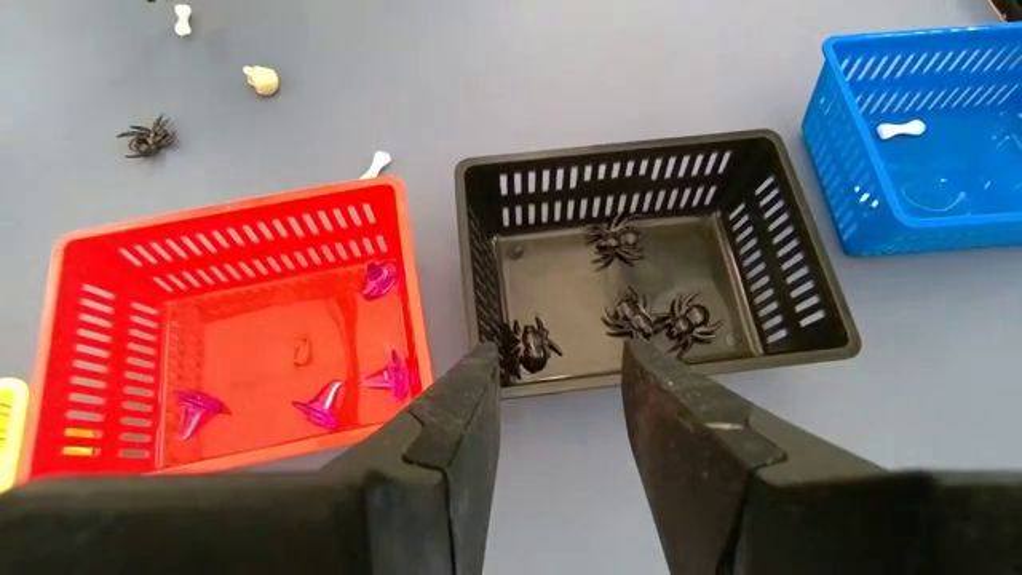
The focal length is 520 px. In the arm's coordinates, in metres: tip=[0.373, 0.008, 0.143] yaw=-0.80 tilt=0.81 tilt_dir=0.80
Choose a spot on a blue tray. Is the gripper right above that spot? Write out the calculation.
Blue tray: pixel (944, 96)
Going straight down, the gripper lands at: (541, 467)
Error right in the image ≈ 0.238 m
Error up in the image ≈ 0.200 m
Image right, in the arm's axes = (cos(yaw), sin(yaw)) = (cos(-0.80), sin(-0.80)) = (0.697, -0.717)
Image up, in the arm's axes = (-sin(yaw), cos(yaw)) = (0.717, 0.697)
Move = error right × image right + error up × image up = 0.238 × (0.697, -0.717) + 0.200 × (0.717, 0.697) = (0.309, -0.031) m
Goal = tip + move = (0.373, 0.008) + (0.309, -0.031) = (0.682, -0.023) m
Distance to move = √(0.309² + (-0.031)²) = 0.311 m
Lined up (within 0.02 m)? 0.311 ≥ 0.02, so no
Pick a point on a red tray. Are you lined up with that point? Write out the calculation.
Red tray: pixel (96, 320)
Going straight down, the gripper lands at: (541, 467)
Error right in the image ≈ -0.198 m
Error up in the image ≈ 0.056 m
Image right, in the arm's axes = (cos(yaw), sin(yaw)) = (cos(-0.80), sin(-0.80)) = (0.697, -0.717)
Image up, in the arm's axes = (-sin(yaw), cos(yaw)) = (0.717, 0.697)
Move = error right × image right + error up × image up = -0.198 × (0.697, -0.717) + 0.056 × (0.717, 0.697) = (-0.098, 0.181) m
Goal = tip + move = (0.373, 0.008) + (-0.098, 0.181) = (0.275, 0.189) m
Distance to move = √((-0.098)² + 0.181²) = 0.206 m
Lined up (within 0.02 m)? 0.206 ≥ 0.02, so no
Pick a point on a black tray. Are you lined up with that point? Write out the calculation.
Black tray: pixel (807, 240)
Going straight down, the gripper lands at: (541, 467)
Error right in the image ≈ 0.118 m
Error up in the image ≈ 0.087 m
Image right, in the arm's axes = (cos(yaw), sin(yaw)) = (cos(-0.80), sin(-0.80)) = (0.697, -0.717)
Image up, in the arm's axes = (-sin(yaw), cos(yaw)) = (0.717, 0.697)
Move = error right × image right + error up × image up = 0.118 × (0.697, -0.717) + 0.087 × (0.717, 0.697) = (0.145, -0.024) m
Goal = tip + move = (0.373, 0.008) + (0.145, -0.024) = (0.518, -0.016) m
Distance to move = √(0.145² + (-0.024)²) = 0.147 m
Lined up (within 0.02 m)? 0.147 ≥ 0.02, so no
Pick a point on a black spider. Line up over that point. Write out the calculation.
Black spider: pixel (147, 136)
Going straight down, the gripper lands at: (541, 467)
Error right in the image ≈ -0.233 m
Error up in the image ≈ 0.188 m
Image right, in the arm's axes = (cos(yaw), sin(yaw)) = (cos(-0.80), sin(-0.80)) = (0.697, -0.717)
Image up, in the arm's axes = (-sin(yaw), cos(yaw)) = (0.717, 0.697)
Move = error right × image right + error up × image up = -0.233 × (0.697, -0.717) + 0.188 × (0.717, 0.697) = (-0.028, 0.298) m
Goal = tip + move = (0.373, 0.008) + (-0.028, 0.298) = (0.345, 0.306) m
Distance to move = √((-0.028)² + 0.298²) = 0.299 m
Lined up to begin with (within 0.02 m)? 0.299 ≥ 0.02, so no
